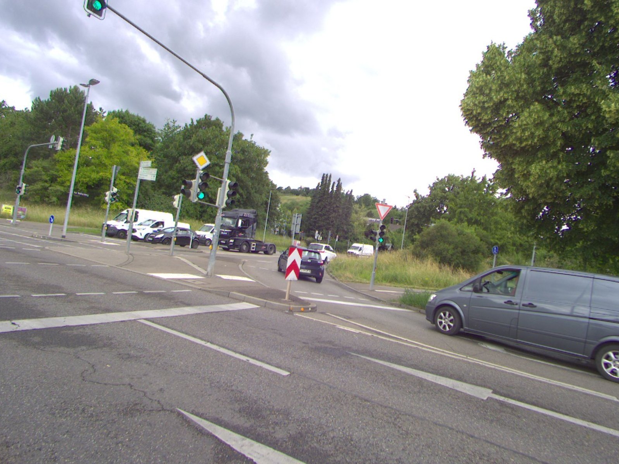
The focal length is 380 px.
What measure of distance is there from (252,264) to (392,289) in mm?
7864

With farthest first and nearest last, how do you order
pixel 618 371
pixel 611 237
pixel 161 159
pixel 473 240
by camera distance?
pixel 161 159
pixel 473 240
pixel 611 237
pixel 618 371

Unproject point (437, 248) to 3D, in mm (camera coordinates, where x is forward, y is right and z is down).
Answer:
(26006, 8787, 1064)

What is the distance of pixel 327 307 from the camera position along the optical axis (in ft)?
32.8

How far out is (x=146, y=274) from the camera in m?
11.2

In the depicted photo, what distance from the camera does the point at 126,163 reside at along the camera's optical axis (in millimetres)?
48017

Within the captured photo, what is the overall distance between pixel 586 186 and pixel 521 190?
1.71 meters

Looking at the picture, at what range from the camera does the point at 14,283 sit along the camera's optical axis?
738cm

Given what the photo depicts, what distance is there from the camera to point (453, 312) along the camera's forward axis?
28.7ft

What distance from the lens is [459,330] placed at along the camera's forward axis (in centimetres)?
856

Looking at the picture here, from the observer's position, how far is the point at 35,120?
47.7 metres

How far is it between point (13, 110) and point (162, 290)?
67061 mm

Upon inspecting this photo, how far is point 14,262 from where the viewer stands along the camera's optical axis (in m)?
10.0

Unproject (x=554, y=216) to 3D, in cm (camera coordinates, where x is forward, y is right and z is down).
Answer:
(1183, 768, -46)

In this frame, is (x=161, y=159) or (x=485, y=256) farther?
(x=161, y=159)

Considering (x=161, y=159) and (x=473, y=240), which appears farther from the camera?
(x=161, y=159)

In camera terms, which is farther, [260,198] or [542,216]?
[260,198]

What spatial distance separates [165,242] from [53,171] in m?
27.2

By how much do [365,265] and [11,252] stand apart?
60.4 ft

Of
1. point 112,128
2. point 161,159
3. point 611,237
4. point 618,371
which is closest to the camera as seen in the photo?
point 618,371

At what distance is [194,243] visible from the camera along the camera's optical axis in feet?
98.1

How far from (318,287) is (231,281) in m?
4.38

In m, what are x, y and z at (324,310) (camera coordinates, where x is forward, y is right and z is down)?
(9.36, 0.37, 1.86)
